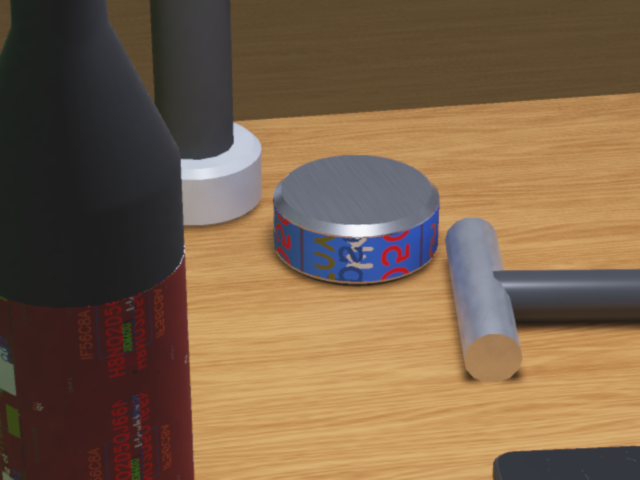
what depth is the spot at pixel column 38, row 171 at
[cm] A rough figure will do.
Approximately 60cm.
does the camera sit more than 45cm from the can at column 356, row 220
yes
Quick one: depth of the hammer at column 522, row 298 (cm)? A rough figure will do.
I'd estimate 88cm.
